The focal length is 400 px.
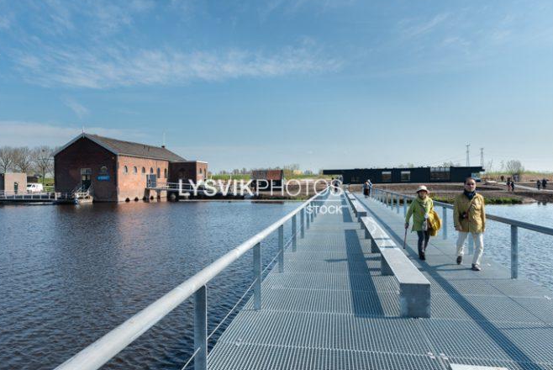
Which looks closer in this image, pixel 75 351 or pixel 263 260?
pixel 75 351

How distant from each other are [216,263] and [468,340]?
2.53m

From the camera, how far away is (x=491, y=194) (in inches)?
1804

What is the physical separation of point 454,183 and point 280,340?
6386 centimetres

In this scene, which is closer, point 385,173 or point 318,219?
point 318,219

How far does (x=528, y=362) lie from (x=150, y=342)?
200 inches

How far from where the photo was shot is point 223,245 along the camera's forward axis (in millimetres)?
15611

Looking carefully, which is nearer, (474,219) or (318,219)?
(474,219)

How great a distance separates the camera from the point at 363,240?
32.0ft

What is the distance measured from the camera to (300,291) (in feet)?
17.9

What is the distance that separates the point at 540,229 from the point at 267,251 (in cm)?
927

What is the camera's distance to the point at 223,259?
304 centimetres

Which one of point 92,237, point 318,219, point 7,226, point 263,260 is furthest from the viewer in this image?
point 7,226

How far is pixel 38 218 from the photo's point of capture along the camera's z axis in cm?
2739

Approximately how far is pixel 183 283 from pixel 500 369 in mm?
1726

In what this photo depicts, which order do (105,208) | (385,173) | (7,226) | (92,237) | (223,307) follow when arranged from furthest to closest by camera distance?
1. (385,173)
2. (105,208)
3. (7,226)
4. (92,237)
5. (223,307)

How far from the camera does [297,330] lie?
4059 millimetres

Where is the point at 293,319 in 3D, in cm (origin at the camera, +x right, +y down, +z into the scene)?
(19, 149, 438)

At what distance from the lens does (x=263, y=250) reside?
1367 centimetres

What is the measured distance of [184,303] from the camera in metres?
8.00

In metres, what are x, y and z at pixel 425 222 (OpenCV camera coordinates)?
(2.74, 0.69, 7.36)

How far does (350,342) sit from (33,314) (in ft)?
21.9

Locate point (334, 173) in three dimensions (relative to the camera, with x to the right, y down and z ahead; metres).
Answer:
(10.18, -1.94, 69.82)
